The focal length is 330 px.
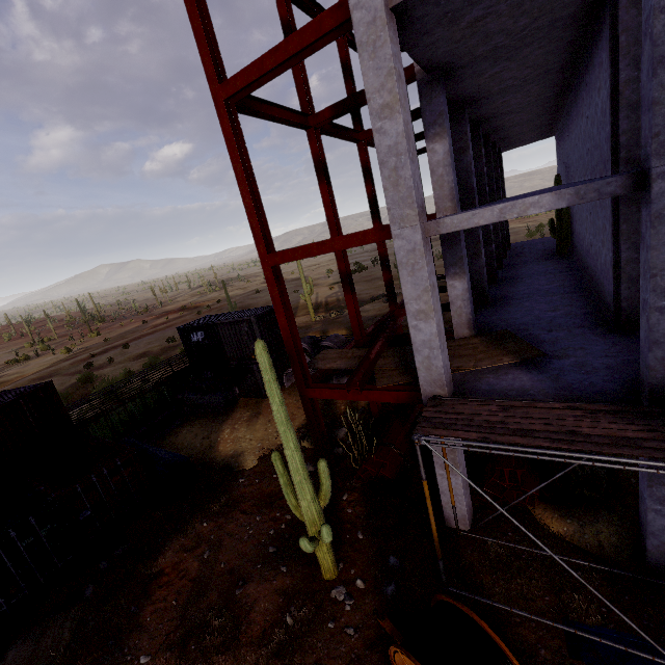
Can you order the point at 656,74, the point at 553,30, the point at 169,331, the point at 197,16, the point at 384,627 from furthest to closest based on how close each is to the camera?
the point at 169,331
the point at 553,30
the point at 197,16
the point at 384,627
the point at 656,74

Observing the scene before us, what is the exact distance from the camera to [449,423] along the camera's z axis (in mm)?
6473

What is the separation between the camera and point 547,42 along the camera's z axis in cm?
885

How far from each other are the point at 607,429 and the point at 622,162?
6614 mm

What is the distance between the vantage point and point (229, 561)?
9.50 metres

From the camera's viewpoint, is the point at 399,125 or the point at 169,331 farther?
the point at 169,331

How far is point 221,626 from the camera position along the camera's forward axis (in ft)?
24.9

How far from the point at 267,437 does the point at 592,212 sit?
1516 centimetres

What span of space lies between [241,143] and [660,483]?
11545 mm

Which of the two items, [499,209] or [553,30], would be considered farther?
[553,30]

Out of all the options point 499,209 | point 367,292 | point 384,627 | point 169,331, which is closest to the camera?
point 499,209

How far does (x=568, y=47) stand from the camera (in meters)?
9.56

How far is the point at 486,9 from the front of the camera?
21.9ft

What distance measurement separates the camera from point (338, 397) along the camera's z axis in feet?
30.9

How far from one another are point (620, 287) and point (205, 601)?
13.5 meters

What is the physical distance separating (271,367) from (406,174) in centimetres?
467

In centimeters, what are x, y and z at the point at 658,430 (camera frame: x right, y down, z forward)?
(490, 148, 500)

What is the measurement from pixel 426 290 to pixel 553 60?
9.55m

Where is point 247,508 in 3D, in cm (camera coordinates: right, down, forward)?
(-291, 605, 1142)

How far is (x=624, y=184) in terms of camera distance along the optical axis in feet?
17.0

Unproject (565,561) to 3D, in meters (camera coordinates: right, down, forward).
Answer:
(5.18, 5.09, 7.39)

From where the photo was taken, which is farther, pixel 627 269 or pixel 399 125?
pixel 627 269

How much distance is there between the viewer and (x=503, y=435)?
18.9 feet
